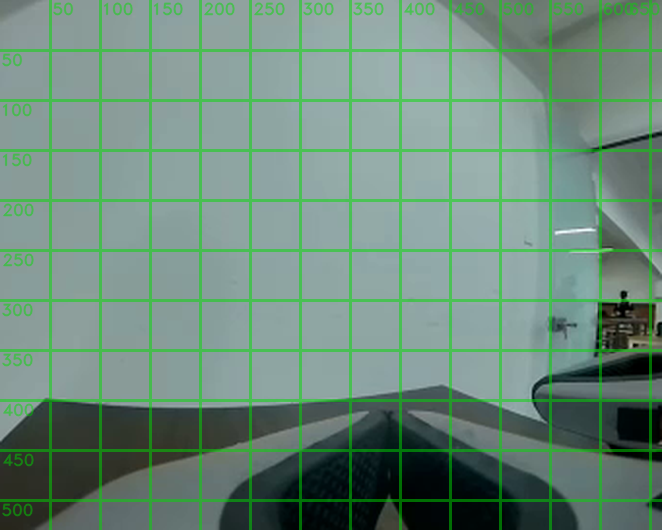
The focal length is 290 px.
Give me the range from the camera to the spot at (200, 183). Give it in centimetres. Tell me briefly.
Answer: About 76.1 centimetres.
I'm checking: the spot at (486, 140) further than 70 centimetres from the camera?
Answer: yes
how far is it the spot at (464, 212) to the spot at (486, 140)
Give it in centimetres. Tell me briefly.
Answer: About 46.3 centimetres.
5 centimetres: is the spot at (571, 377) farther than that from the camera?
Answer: yes
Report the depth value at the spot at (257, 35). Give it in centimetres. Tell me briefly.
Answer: 82.8 centimetres, roughly.
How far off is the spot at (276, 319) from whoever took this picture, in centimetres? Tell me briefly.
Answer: I'd estimate 82.2 centimetres.
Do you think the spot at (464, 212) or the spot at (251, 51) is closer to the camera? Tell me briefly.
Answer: That would be the spot at (251, 51).
